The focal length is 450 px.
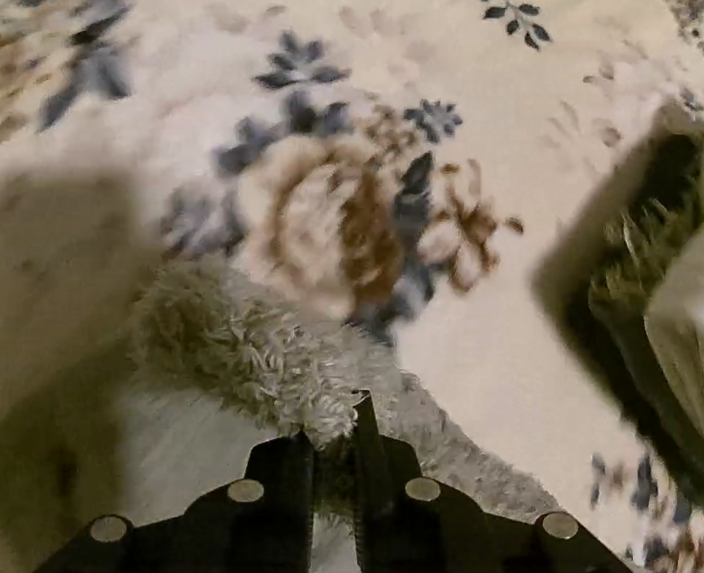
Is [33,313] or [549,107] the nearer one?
[33,313]

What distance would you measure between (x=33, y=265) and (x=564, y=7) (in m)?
0.468

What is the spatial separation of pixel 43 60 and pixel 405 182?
0.264 metres

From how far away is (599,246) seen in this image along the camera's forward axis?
0.981 ft

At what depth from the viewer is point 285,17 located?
10.14 inches

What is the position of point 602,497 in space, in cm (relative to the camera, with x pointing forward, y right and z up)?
(28.5, 20.2, -16.7)

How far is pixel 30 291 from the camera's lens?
0.220 m

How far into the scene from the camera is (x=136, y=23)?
235 millimetres

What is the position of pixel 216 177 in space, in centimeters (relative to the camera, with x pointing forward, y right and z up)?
(24.8, -7.9, 6.5)

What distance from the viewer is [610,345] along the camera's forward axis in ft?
0.967

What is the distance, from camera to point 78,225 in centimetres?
22.9

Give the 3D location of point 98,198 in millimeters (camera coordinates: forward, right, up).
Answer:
(232, -151, 53)

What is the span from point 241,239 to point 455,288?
135 millimetres

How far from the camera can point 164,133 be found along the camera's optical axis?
24.0 centimetres

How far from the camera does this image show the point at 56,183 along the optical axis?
22.5 centimetres

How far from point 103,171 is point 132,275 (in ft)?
0.222

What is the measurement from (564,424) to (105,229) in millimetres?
333

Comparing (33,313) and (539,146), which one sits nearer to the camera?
(33,313)

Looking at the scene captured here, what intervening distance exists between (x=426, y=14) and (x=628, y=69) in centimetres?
21.4

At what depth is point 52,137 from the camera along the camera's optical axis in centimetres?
22.4
